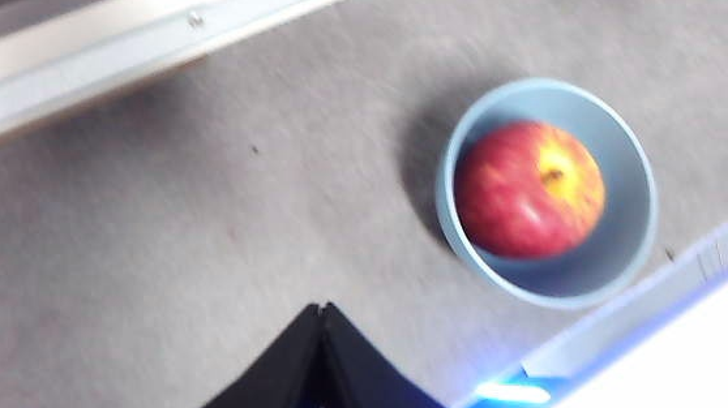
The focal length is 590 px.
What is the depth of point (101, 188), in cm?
31.2
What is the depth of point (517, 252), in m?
0.311
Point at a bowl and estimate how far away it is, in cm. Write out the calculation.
Position in the image: (625, 227)
Endpoints: (455, 126), (644, 261)
Apparent size = √((644 - 455)² + (261 - 126)²) = 232 px
Real size ≈ 11.9 cm
Depth = focal length × real size / apparent size = 590 × 11.9 / 232 = 30.3 cm
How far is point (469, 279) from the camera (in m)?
0.348
